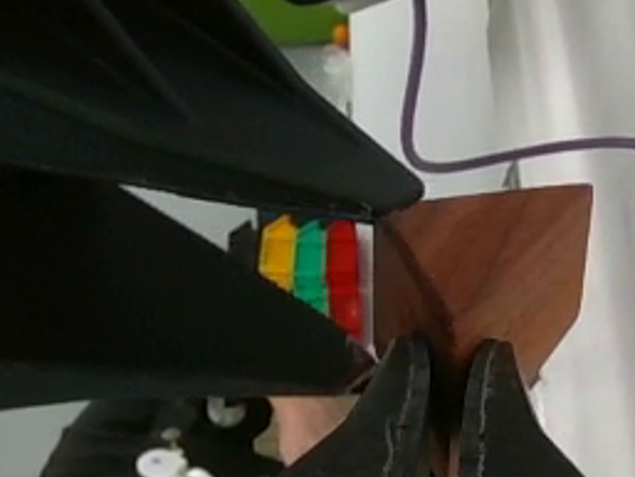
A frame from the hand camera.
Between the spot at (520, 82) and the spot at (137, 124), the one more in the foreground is the spot at (137, 124).
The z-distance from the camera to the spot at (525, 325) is 0.159 m.
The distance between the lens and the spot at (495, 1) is 1.108 m.
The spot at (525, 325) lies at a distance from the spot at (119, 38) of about 0.078 m.
